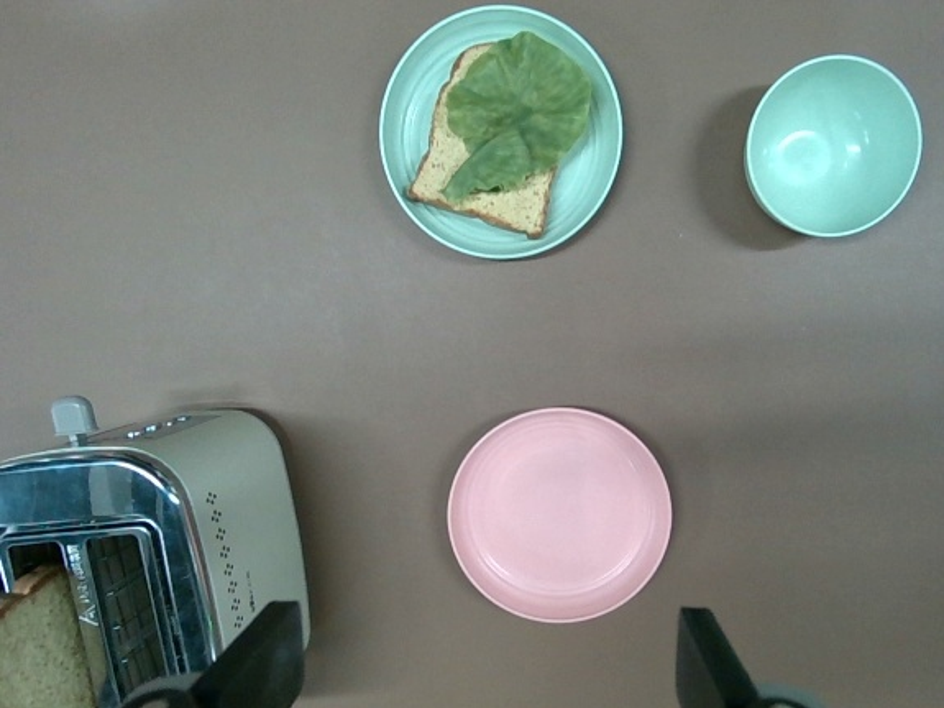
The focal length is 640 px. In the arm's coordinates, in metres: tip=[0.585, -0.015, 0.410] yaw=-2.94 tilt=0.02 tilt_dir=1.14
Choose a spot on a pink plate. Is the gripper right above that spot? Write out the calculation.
Pink plate: pixel (559, 514)
Going straight down, the gripper lands at: (526, 422)
Error right in the image ~ 0.028 m
Error up in the image ~ -0.086 m
Image right, in the arm's axes = (cos(yaw), sin(yaw)) = (cos(-2.94), sin(-2.94)) = (-0.980, -0.200)
Image up, in the arm's axes = (-sin(yaw), cos(yaw)) = (0.200, -0.980)
Move = error right * image right + error up * image up = 0.028 * (-0.980, -0.200) + (-0.086) * (0.200, -0.980) = (-0.045, 0.079) m
Target = tip + move = (0.585, -0.015) + (-0.045, 0.079) = (0.540, 0.064) m
Distance to move = sqrt((-0.045)**2 + 0.079**2) = 0.091 m
Lined up (within 0.02 m)? 0.091 >= 0.02, so no
